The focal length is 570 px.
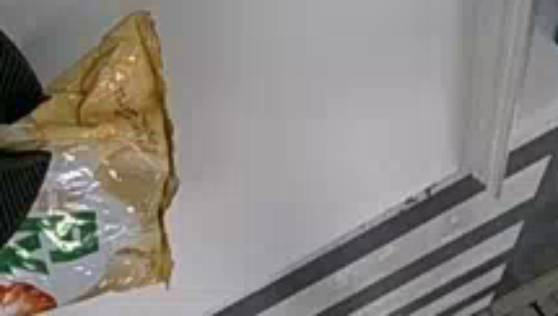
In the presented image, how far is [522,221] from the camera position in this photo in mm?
4000

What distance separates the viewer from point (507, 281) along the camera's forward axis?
5451mm

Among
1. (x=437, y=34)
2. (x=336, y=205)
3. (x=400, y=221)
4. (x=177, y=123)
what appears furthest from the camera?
(x=400, y=221)

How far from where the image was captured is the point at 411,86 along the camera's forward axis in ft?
1.329

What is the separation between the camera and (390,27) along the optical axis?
1.122ft

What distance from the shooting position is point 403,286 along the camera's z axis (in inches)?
154.30

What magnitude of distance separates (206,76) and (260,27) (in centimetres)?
3.9

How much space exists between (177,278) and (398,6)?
28.0 centimetres

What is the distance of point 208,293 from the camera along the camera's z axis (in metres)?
0.521

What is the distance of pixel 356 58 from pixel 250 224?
170 mm

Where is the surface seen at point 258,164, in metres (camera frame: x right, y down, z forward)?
(-0.015, 0.004, 0.391)

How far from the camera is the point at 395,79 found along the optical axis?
388 mm

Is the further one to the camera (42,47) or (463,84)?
(463,84)

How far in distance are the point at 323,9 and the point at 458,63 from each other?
150 millimetres

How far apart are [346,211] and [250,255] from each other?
9.5 cm

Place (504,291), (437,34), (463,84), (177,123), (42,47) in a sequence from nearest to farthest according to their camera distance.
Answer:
(42,47), (177,123), (437,34), (463,84), (504,291)

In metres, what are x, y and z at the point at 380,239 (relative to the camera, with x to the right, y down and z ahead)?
(0.512, 0.421, 3.004)

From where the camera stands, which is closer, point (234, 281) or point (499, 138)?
point (499, 138)

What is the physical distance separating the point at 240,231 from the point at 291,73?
0.558ft

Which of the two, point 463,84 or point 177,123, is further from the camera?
point 463,84

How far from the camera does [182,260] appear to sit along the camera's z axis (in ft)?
1.469

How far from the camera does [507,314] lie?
20.448 feet

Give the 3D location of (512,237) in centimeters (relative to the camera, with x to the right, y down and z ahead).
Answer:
(164.1, 55.8, 420.5)
